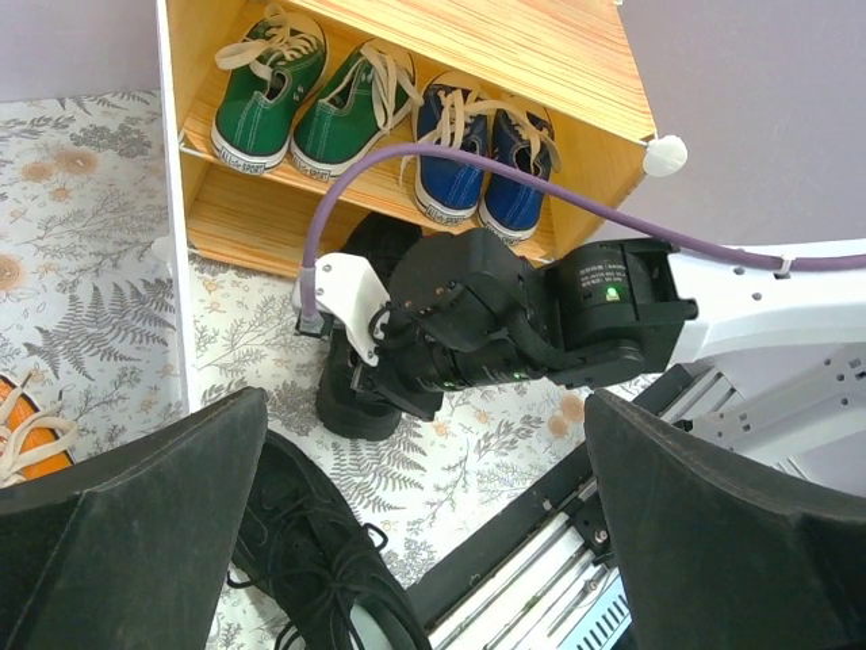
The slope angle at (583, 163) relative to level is 88°.
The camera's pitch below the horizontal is 50°.
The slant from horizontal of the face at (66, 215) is 0°.
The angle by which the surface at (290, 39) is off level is 6°.
